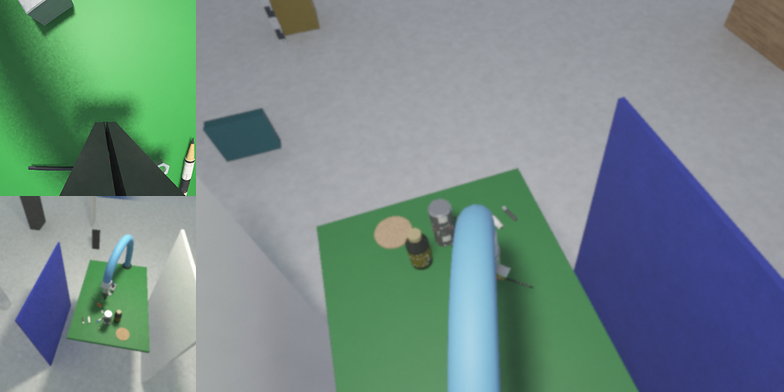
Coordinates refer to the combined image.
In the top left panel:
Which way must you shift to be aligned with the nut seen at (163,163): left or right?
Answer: Right, I think.
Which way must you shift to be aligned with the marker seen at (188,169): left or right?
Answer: Right, I think.
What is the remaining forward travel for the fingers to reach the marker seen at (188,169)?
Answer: 2.4 cm in the pointing direction.
